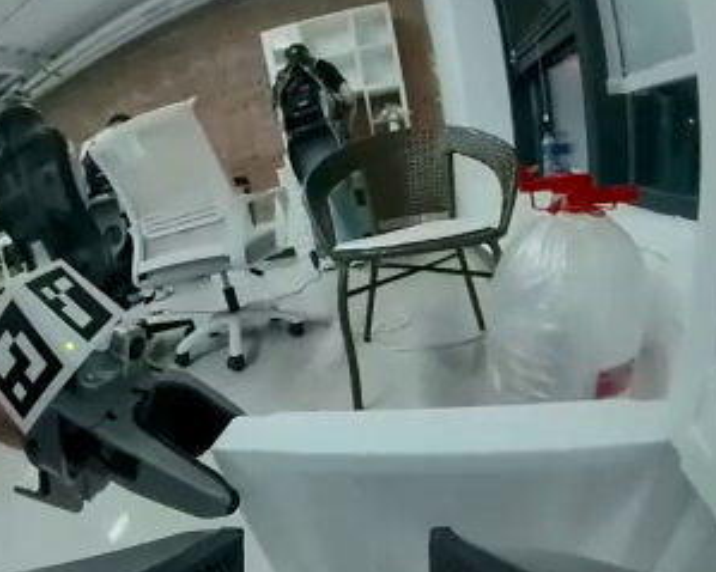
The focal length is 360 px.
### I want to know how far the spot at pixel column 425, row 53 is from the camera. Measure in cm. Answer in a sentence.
Seen from the camera, the spot at pixel column 425, row 53 lies at a depth of 284.6 cm.

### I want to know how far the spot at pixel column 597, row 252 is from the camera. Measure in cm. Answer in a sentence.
Seen from the camera, the spot at pixel column 597, row 252 lies at a depth of 46.0 cm.

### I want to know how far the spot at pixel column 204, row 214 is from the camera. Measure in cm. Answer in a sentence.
Seen from the camera, the spot at pixel column 204, row 214 lies at a depth of 116.5 cm.

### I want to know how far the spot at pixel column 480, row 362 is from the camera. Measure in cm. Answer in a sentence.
Seen from the camera, the spot at pixel column 480, row 362 lies at a depth of 107.6 cm.

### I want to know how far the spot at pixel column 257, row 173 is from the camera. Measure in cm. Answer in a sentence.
Seen from the camera, the spot at pixel column 257, row 173 lies at a depth of 330.2 cm.

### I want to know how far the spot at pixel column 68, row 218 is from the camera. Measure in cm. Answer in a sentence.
Seen from the camera, the spot at pixel column 68, row 218 lies at a depth of 114.7 cm.

